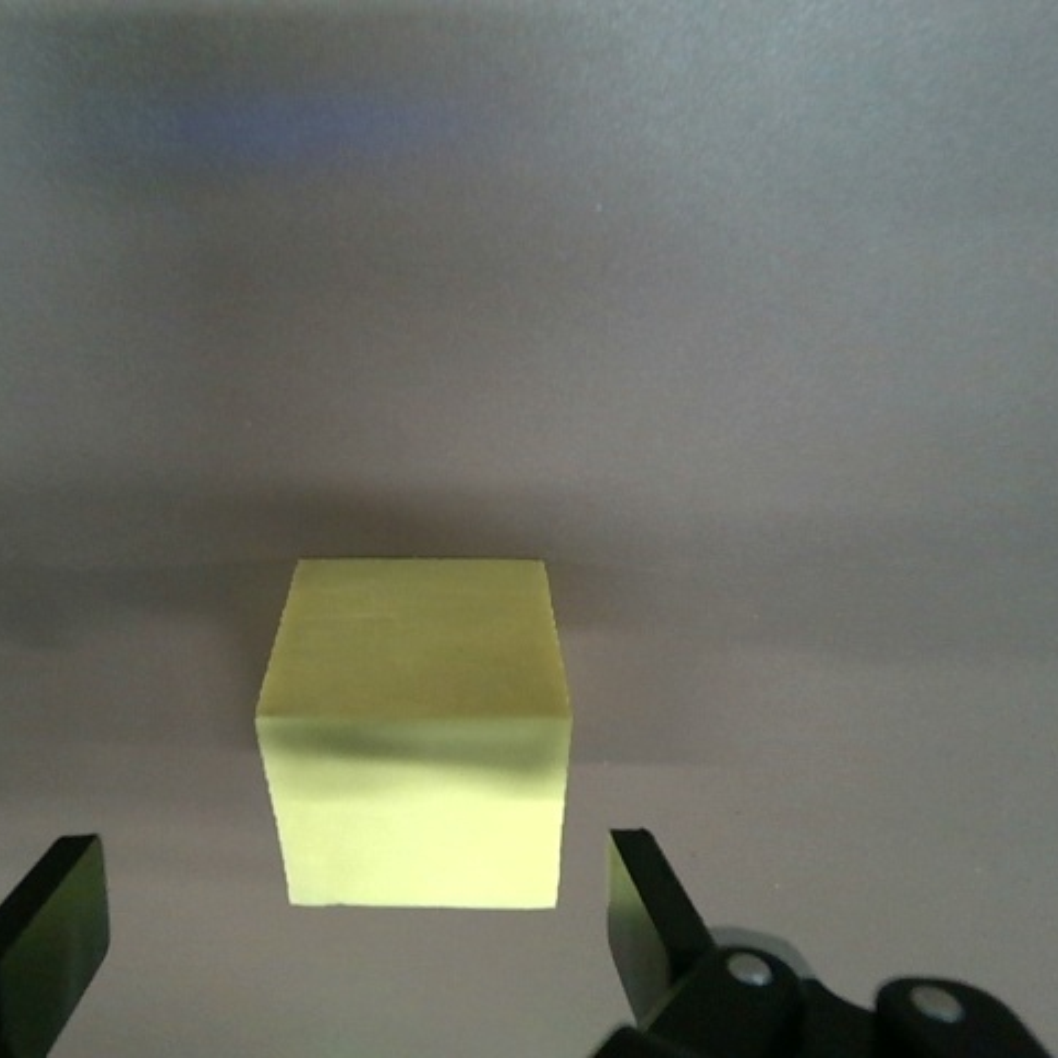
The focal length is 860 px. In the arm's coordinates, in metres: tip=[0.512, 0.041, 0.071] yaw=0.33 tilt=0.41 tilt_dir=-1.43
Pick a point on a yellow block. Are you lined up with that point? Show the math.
Yellow block: at (415, 728)
Where the gripper would land: (367, 786)
Offset right in the picture ≈ 0.010 m
Offset up in the picture ≈ 0.017 m
Picture right, in the arm's axes = (cos(yaw), sin(yaw)) = (cos(0.33), sin(0.33)) = (0.946, 0.324)
Picture up, in the arm's axes = (-sin(yaw), cos(yaw)) = (-0.324, 0.946)
Move = offset right · picture right + offset up · picture up = 0.010 · (0.946, 0.324) + 0.017 · (-0.324, 0.946) = (0.004, 0.019) m
Target = tip + move = (0.512, 0.041) + (0.004, 0.019) = (0.516, 0.060) m
Distance to move = √(0.004² + 0.019²) = 0.019 m
Lined up (within 0.02 m)? 0.019 < 0.02, so yes
